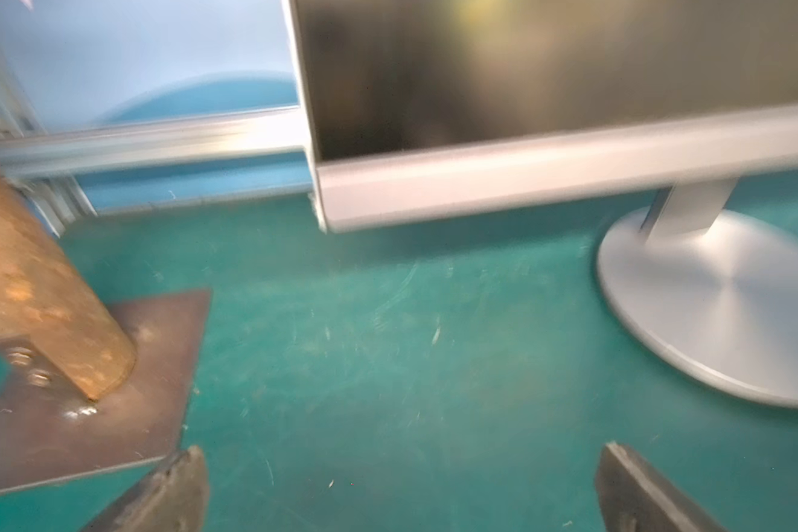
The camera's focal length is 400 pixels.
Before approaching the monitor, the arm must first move 0.049 metres right and 0.086 metres up.
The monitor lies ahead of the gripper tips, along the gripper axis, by 0.062 metres.
